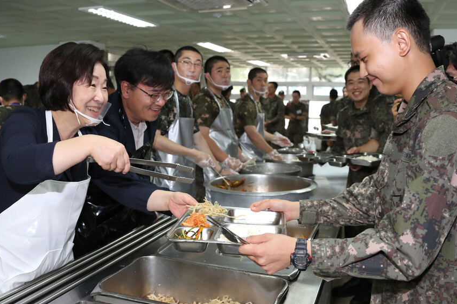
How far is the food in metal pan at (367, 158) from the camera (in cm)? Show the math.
Edges: (355, 158), (380, 159)
Physical size: about 20.8 cm
Size in pixels = sqrt((380 - 355)^2 + (159 - 158)^2) = 25 px
Focal length: about 360 px
Depth = focal length * physical size / size in pixels = 360 * 20.8 / 25 = 299.5 cm
